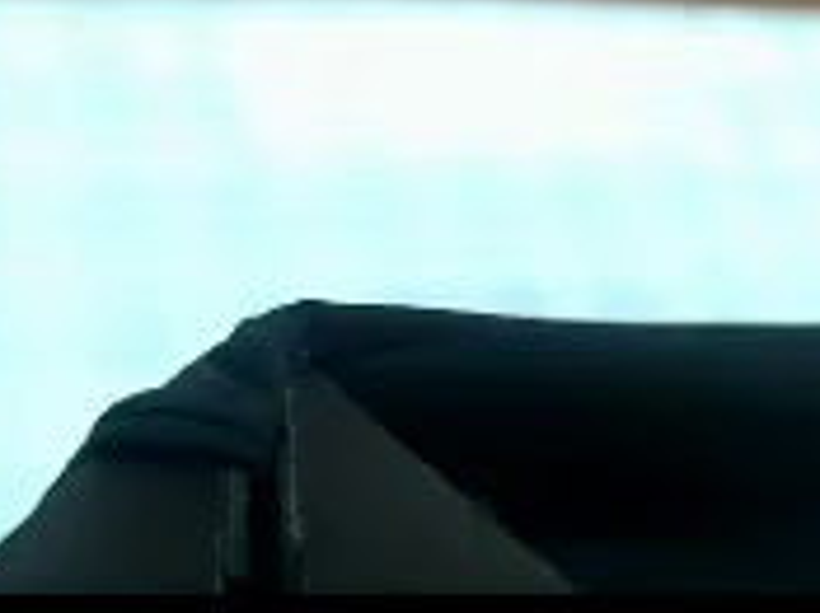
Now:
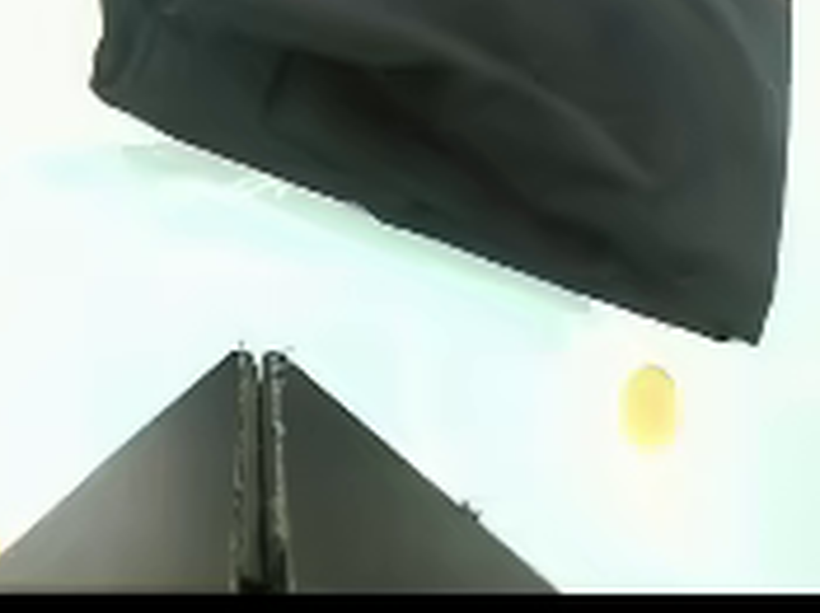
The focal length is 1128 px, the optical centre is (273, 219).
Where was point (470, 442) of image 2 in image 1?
out of view
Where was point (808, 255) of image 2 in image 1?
out of view
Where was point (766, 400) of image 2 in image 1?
out of view
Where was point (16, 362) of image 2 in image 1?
out of view
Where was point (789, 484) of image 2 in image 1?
out of view
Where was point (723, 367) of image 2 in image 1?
out of view
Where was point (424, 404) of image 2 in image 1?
out of view
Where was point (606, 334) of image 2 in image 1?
out of view
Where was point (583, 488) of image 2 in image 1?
out of view
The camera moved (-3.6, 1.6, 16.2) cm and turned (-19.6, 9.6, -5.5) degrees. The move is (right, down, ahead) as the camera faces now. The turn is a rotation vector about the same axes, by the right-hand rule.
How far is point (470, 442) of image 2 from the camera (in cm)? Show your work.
Match in image 1: out of view, so can't triangulate
Depth by eye: about 44.8 cm
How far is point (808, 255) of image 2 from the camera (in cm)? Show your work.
Match in image 1: out of view, so can't triangulate
Depth by eye: about 56.1 cm
